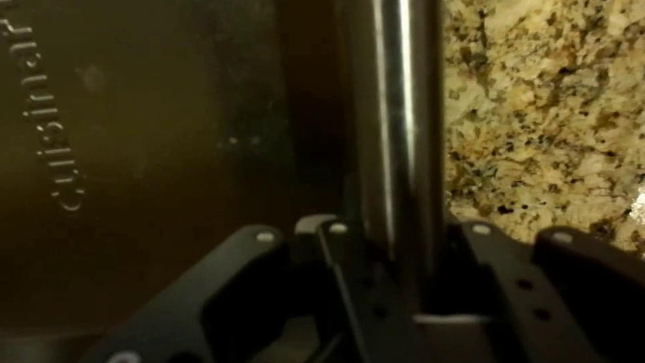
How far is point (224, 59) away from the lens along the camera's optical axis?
15.8 cm

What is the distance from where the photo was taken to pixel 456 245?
0.421 ft

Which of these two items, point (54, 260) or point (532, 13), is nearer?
point (54, 260)

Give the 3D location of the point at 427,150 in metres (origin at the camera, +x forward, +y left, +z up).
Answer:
(0.114, -0.024, 0.007)

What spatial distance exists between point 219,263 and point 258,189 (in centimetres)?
6.9

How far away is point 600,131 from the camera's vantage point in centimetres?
31.2

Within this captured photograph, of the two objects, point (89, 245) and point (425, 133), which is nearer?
point (425, 133)

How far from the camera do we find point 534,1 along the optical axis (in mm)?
282

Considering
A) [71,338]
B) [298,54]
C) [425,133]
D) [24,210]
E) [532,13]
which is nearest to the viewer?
[425,133]

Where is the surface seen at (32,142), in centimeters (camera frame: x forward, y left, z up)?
(16.8, 10.2, 1.4)

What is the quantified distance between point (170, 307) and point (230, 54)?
9.0cm

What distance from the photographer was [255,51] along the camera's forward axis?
158 millimetres

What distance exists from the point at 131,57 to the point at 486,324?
0.129 m

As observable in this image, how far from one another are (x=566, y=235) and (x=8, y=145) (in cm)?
17.8

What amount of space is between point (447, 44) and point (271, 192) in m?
0.170

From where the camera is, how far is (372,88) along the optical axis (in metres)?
0.109

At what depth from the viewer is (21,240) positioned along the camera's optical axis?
18.7 centimetres

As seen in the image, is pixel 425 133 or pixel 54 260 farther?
pixel 54 260

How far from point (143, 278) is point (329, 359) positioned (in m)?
0.129

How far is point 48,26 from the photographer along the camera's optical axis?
0.151 m

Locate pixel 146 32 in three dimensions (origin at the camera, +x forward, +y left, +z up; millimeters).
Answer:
(152, 56, 47)

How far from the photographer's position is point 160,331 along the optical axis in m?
0.089

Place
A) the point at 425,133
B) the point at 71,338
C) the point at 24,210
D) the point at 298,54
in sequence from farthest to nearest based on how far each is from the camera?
the point at 71,338 > the point at 24,210 > the point at 298,54 > the point at 425,133
